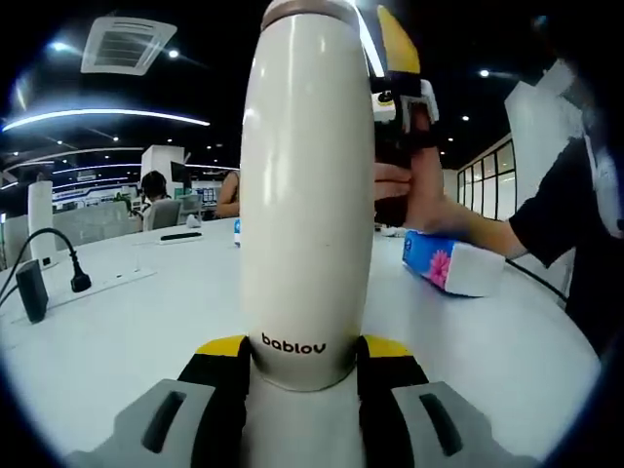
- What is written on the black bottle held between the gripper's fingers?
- The bottle is actually cream-white rather than black, and it reads "bablov".
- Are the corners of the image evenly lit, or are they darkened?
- The corners are darkened, as in a wide fisheye view.
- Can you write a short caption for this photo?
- A gripper holds a bottle over a table in an office while someone nearby holds another device.
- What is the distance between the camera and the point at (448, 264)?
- About 18.1 centimeters
